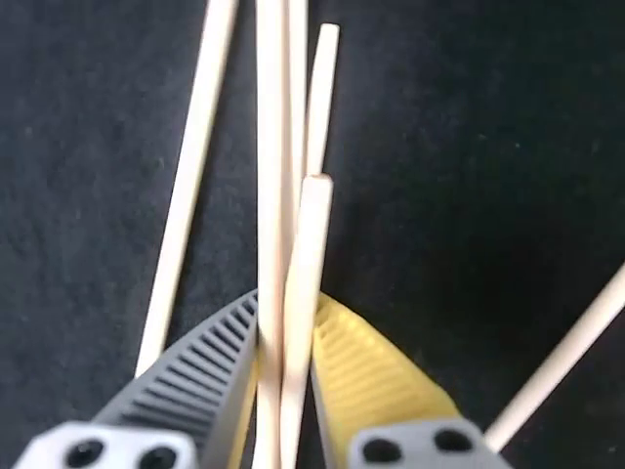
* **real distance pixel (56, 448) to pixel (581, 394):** 14 cm.
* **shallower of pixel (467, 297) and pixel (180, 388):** Pixel (180, 388).
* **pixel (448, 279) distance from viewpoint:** 13 cm.
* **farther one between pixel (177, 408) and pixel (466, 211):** Pixel (466, 211).
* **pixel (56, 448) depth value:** 7 cm.
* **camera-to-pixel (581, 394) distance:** 13 cm.
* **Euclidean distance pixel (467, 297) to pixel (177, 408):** 9 cm.
